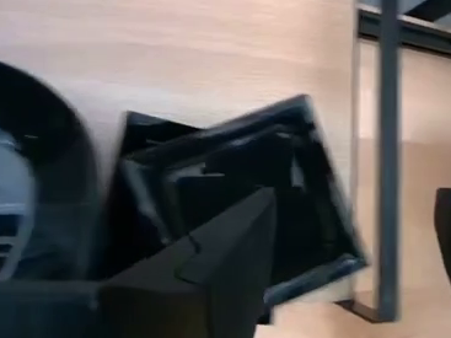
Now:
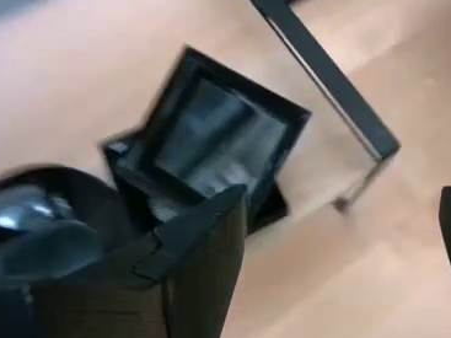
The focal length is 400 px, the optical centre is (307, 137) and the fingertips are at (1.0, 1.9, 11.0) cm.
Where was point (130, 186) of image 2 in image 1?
[129, 192]
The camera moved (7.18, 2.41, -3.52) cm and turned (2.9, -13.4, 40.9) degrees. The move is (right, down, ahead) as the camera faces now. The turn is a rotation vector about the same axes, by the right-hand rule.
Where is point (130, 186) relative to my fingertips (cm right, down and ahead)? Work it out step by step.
Same point in image 1: (129, 192)
Lens distortion: small
Corrected for the turn = (129, 192) rotated by (-2.9, 13.4, -40.9) degrees = (304, 276)
Disparity in x = 304 - 130 = 174 px
Pixels from centre = 304 - 307 = -3 px
Depth = (focal length · move right - pixels from centre · move ahead) / disparity = (400 · 7.18 - (-3) · (-3.52)) / 174 = (2872 - 10.56) / 174 = 2861.44 / 174 = 16.4 cm
Right of the camera = (x - centre x) · depth / focal length = (130 - 307) · 16.4 / 400 = -7.3 cm
Down from the camera = (y - centre y) · depth / focal length = (186 - 137) · 16.4 / 400 = 2.0 cm
From the fingertips = (right, down, depth) - fingertips = (-7.3, 2.0, 16.4) - (1.0, 1.9, 11.0) = (-8.3, 0.1, 5.4) cm
Between the fingers? no
